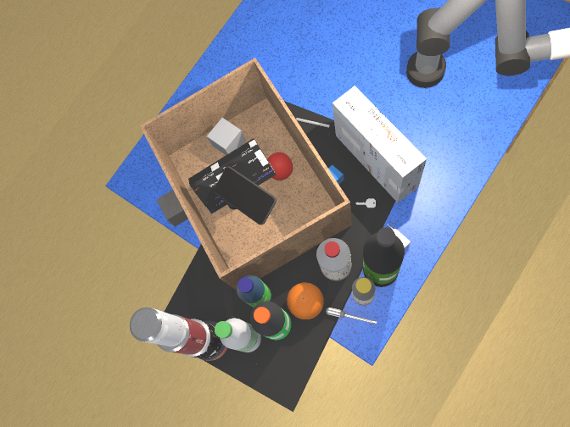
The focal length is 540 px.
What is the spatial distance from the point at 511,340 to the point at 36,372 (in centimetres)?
178.5

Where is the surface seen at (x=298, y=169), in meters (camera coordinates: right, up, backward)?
(0.033, 0.104, -1.300)

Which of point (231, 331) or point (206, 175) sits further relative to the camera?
point (206, 175)

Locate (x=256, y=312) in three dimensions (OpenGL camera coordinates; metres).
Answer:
(-0.054, -0.186, -1.022)

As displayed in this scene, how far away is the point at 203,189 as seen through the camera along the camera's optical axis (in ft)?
3.91

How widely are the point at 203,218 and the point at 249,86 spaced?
331 millimetres

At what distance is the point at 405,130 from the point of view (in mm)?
1296

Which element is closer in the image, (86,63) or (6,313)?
(6,313)

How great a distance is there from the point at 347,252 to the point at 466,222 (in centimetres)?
110.0

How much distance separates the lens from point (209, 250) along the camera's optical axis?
1112 millimetres

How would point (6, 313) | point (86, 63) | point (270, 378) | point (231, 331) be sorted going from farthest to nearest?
point (86, 63) → point (6, 313) → point (270, 378) → point (231, 331)

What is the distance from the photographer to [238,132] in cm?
128.4

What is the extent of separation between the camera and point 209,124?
1.33 m

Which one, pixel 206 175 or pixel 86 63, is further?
pixel 86 63

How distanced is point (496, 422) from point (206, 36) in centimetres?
193.1

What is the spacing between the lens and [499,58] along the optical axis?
3.872 ft

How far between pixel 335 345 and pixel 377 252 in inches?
42.72

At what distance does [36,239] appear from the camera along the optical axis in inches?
89.81

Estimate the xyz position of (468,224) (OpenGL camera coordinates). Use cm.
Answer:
(67.7, -4.2, -205.5)

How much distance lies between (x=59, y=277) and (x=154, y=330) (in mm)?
1573

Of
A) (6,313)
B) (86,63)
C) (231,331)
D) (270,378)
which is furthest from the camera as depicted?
(86,63)

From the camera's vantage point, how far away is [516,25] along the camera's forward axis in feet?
3.56

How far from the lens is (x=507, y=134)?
126.0 centimetres
